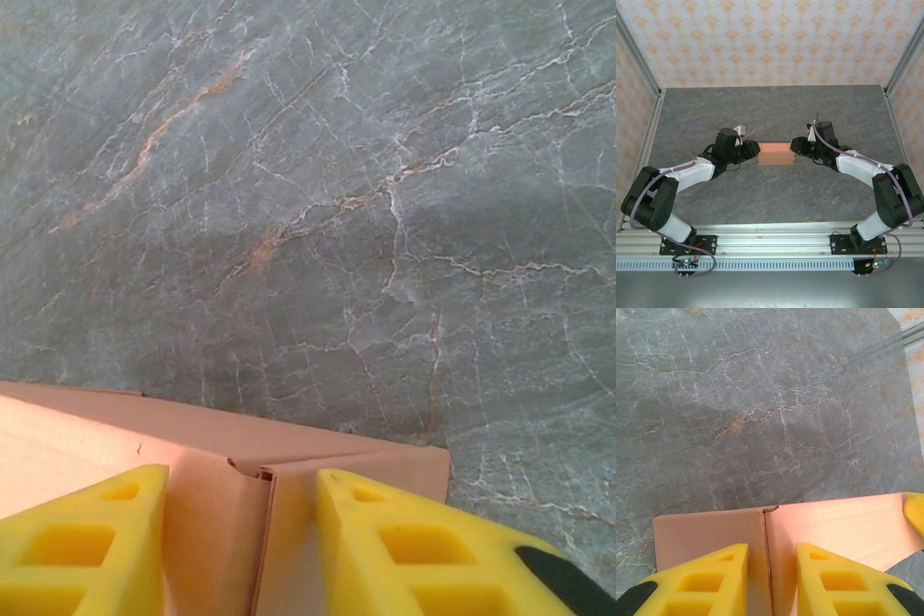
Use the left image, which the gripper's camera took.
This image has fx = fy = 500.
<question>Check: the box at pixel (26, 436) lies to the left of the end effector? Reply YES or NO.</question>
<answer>YES.</answer>
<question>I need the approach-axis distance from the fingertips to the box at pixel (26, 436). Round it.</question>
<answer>Around 3 centimeters forward.</answer>
